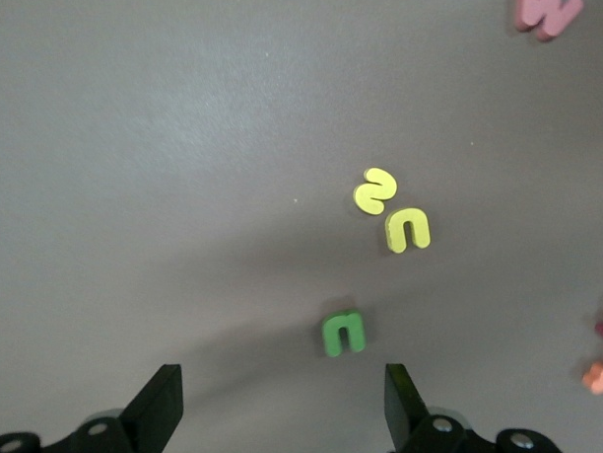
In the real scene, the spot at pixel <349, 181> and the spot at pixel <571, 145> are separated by 136mm, point to point.
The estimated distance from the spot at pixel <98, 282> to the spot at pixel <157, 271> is 33mm.
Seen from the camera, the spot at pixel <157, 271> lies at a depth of 216mm.
